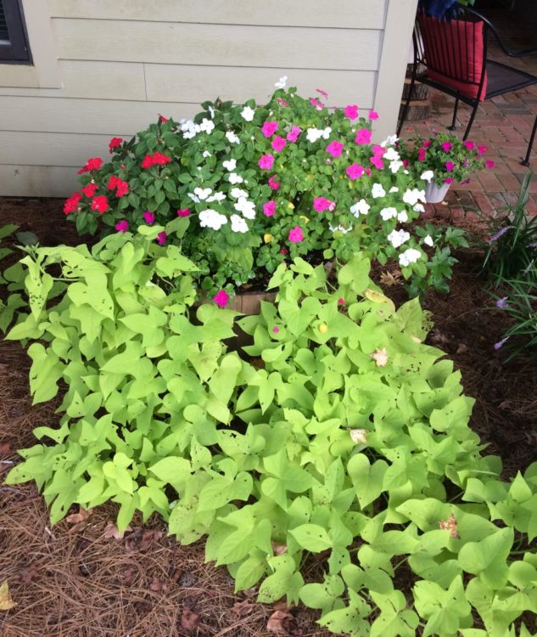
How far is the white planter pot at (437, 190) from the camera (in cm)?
316.4
